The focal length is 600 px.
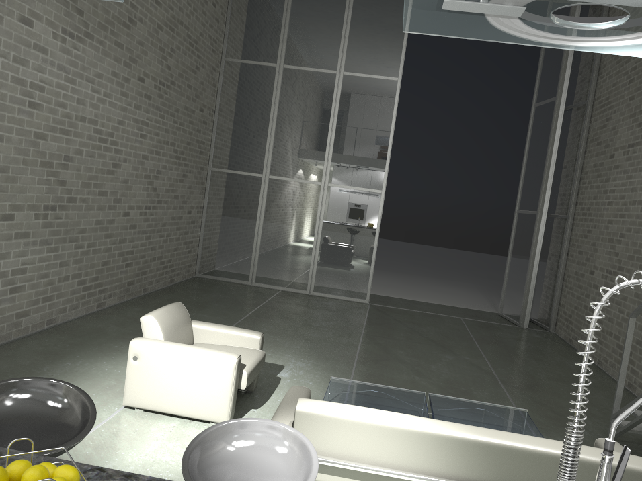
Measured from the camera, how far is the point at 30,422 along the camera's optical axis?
2.19 meters

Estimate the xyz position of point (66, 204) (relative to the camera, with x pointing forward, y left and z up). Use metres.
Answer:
(6.37, 2.71, 0.38)

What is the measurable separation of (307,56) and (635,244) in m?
6.16

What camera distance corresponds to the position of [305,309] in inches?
368

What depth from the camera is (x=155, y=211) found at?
8.78 meters

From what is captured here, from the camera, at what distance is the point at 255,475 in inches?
79.9

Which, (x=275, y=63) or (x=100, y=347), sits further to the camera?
(x=275, y=63)

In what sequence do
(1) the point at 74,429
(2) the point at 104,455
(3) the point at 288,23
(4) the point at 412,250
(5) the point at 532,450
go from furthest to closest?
(4) the point at 412,250
(3) the point at 288,23
(2) the point at 104,455
(5) the point at 532,450
(1) the point at 74,429

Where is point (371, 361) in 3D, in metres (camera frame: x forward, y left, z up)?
(6.81, -0.58, -1.38)

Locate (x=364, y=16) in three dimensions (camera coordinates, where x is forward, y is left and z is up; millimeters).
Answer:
(10406, -750, 3908)

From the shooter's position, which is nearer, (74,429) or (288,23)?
(74,429)

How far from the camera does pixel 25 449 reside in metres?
1.98

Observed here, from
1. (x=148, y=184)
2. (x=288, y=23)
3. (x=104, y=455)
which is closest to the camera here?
(x=104, y=455)

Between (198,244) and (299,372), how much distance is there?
5539 mm

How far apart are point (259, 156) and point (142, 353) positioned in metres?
6.79

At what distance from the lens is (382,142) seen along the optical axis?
10.5 meters

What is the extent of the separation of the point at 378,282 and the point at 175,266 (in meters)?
5.41

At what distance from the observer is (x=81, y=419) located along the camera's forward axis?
222 centimetres

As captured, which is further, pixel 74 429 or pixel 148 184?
pixel 148 184

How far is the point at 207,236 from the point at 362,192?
2.96 meters

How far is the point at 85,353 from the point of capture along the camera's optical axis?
18.7ft

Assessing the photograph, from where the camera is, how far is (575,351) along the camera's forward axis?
8.92m

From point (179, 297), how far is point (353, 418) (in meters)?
6.28
